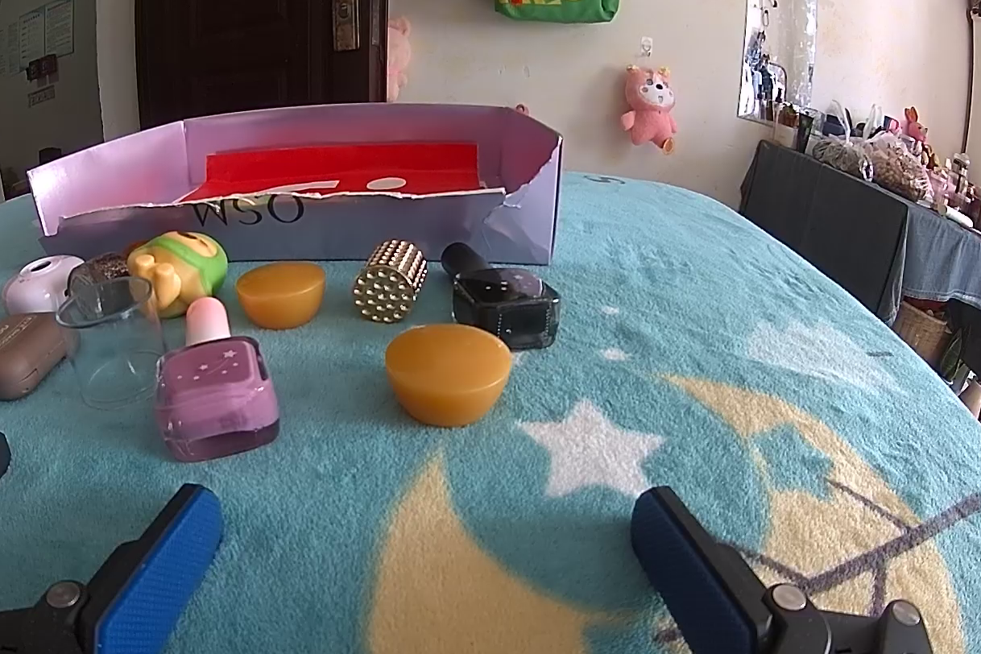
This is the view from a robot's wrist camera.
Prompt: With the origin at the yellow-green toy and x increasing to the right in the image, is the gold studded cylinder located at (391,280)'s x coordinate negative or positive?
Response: Positive.

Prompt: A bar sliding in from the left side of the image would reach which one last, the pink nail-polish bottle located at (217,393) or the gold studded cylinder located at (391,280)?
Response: The gold studded cylinder.

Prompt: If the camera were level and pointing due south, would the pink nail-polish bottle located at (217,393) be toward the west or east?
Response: East.

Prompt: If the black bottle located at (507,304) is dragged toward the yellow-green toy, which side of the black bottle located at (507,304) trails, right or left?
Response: Right.

